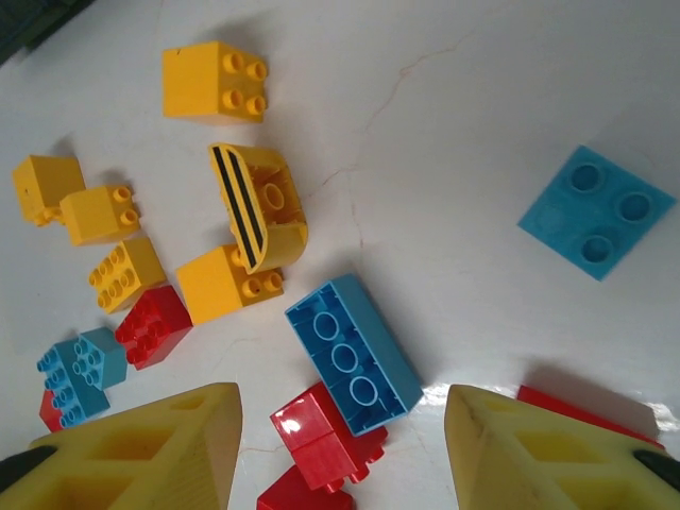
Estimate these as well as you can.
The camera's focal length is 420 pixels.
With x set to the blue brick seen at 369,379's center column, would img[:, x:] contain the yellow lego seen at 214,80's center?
No.
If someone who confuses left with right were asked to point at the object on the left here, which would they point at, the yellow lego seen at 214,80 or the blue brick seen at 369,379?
The blue brick.
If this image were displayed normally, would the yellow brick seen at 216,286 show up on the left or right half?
Left.
